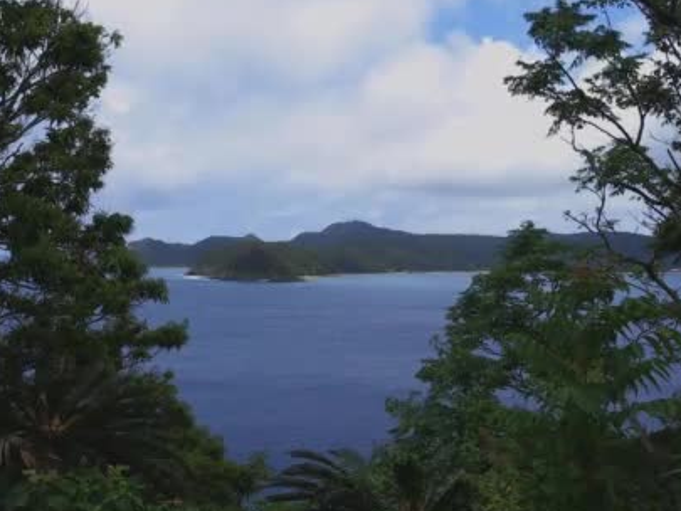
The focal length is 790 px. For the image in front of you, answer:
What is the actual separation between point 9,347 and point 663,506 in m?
9.66

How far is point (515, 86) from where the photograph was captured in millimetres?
17250

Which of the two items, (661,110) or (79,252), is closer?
(79,252)

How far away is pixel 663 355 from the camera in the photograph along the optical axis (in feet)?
15.1

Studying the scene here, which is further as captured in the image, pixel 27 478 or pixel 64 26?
pixel 64 26

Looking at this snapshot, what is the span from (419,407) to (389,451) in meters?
3.80

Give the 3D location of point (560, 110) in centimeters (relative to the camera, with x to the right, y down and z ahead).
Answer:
(483, -319, 1749)

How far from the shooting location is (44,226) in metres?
11.5

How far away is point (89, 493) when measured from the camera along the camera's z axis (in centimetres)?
538

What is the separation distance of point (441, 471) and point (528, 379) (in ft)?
7.76

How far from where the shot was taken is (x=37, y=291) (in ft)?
41.1

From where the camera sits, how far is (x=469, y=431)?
36.8ft

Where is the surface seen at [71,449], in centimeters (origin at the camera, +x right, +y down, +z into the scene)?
(-212, 153, 620)

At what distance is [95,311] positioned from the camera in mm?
12601

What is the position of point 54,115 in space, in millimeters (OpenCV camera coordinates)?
(-4662, -2289, 12763)

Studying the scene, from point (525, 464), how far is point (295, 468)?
2.85m

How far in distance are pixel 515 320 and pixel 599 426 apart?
38.8 feet

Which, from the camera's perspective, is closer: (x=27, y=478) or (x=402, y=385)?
(x=27, y=478)

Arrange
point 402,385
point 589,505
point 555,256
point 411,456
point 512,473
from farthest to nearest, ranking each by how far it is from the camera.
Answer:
point 402,385 > point 555,256 > point 411,456 > point 512,473 > point 589,505

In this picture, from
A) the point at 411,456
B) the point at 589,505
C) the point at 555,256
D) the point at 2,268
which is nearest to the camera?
the point at 589,505

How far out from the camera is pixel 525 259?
1715cm

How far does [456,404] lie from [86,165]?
778 cm

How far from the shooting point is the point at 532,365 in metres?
4.84
